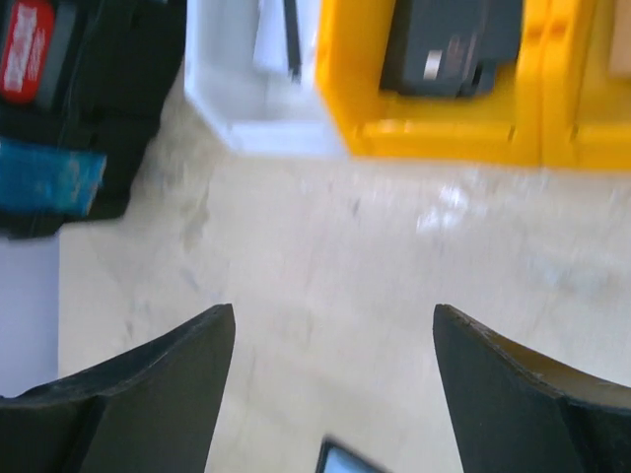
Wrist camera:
Need the left-right offset of the white bin at column 263, row 112 wrt the fingertips. I need it in cm. Just the number. Count right as positive. -6.0
Going 30 cm along the direction the fingers point: short of the white bin at column 263, row 112 still? Reply YES or NO. NO
